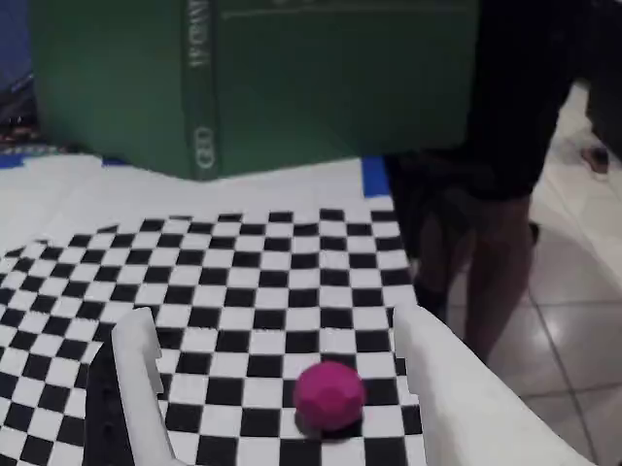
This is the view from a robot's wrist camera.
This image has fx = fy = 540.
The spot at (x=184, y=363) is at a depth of 28 cm.
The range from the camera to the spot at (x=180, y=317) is 31 cm.
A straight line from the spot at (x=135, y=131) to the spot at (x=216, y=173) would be 9 cm long.
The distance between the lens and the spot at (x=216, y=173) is 46 cm.
